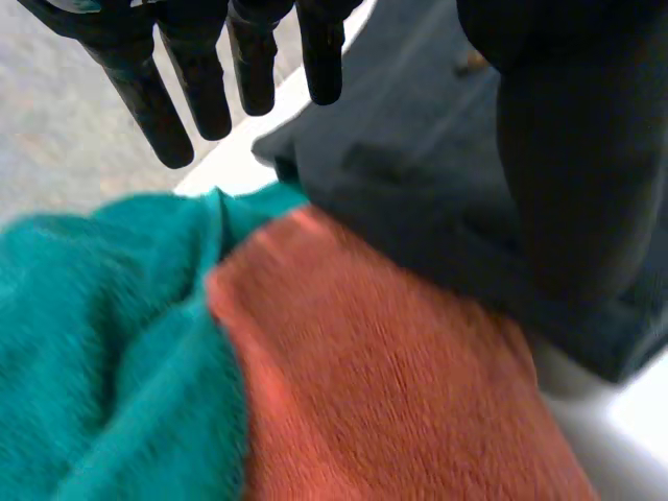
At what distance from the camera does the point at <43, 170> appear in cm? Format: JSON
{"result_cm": 51.1}
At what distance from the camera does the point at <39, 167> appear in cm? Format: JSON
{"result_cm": 50.8}
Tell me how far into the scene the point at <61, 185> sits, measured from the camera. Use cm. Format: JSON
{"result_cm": 52.4}
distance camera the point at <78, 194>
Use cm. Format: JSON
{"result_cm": 53.7}
